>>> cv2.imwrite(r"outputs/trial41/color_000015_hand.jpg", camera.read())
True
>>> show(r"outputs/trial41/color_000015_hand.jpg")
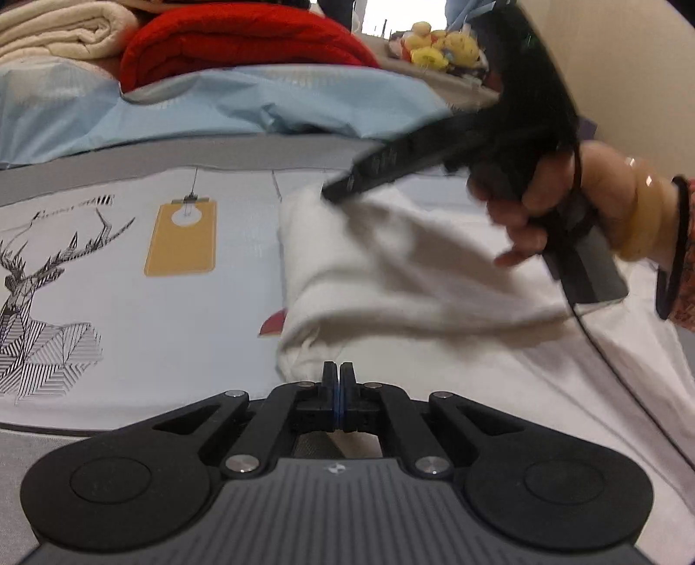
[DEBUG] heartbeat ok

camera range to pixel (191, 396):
15.5 centimeters
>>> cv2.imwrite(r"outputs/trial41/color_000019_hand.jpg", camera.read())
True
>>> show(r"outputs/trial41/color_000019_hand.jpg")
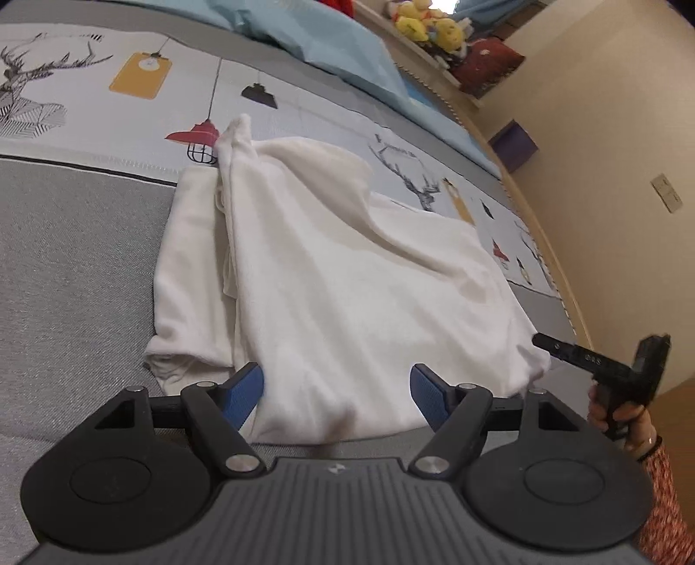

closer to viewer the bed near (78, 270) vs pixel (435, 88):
the bed near (78, 270)
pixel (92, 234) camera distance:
17.3 centimeters
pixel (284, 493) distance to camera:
5.1 centimeters
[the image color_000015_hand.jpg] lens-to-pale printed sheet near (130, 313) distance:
18.5 centimeters
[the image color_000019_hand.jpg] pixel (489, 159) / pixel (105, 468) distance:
136.2 centimeters
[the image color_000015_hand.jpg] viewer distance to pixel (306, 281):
19.6 centimeters
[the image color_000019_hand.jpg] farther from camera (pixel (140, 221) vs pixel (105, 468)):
pixel (140, 221)
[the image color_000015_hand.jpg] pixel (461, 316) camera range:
20.7 centimeters
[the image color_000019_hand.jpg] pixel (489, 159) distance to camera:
111.0 centimeters
